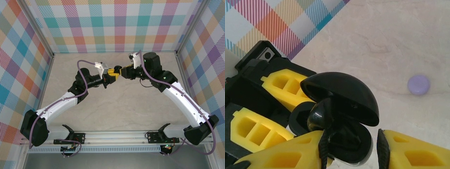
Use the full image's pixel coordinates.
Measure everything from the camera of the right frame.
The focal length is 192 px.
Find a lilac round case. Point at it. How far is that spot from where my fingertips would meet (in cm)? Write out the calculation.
Where the fingertips would meet: pixel (352, 140), depth ≈ 9.3 cm
Lilac round case: pixel (419, 84), depth ≈ 44.4 cm
Forward = object depth - fingertip depth = 44.4 - 9.3 = 35.1 cm
Right of the fingertips ≈ 16.2 cm
Down from the fingertips ≈ 0.4 cm
Total distance = sqrt(forward^2 + right^2 + down^2) = sqrt(35.1^2 + 16.2^2 + 0.4^2) = 38.7 cm
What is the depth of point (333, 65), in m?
0.618
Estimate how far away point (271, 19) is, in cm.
68.0
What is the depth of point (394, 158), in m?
0.063
